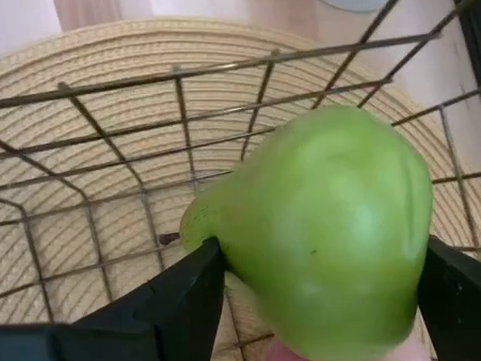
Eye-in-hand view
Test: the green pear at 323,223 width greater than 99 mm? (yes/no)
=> No.
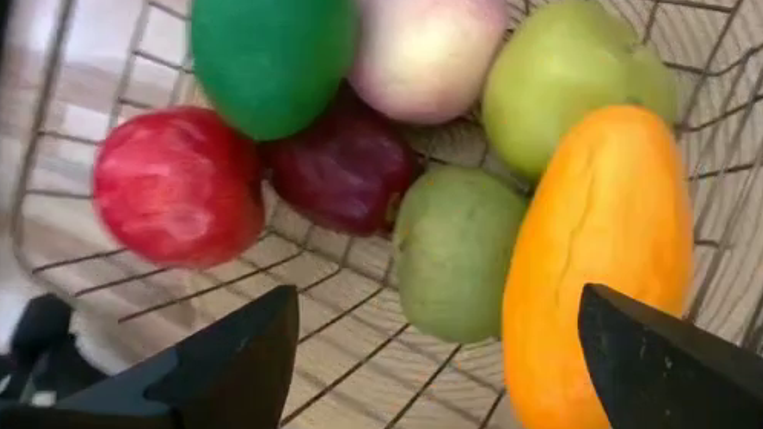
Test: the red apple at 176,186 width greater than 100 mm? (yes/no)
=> No.
